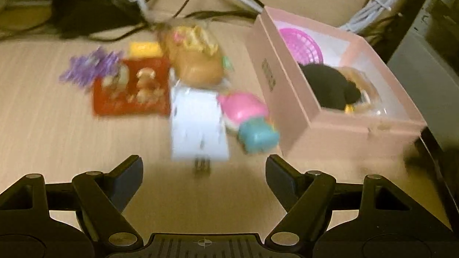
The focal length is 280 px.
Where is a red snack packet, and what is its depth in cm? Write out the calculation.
Position in the image: (138, 89)
Opposite edges: (93, 86), (168, 86)
Size in pixels = 168 - 93 = 75 px
Actual size ≈ 6.9 cm
Distance = focal length * actual size / size in pixels = 280 * 6.9 / 75 = 25.8 cm
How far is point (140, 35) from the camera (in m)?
0.334
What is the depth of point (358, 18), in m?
0.403
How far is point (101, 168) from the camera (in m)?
0.199
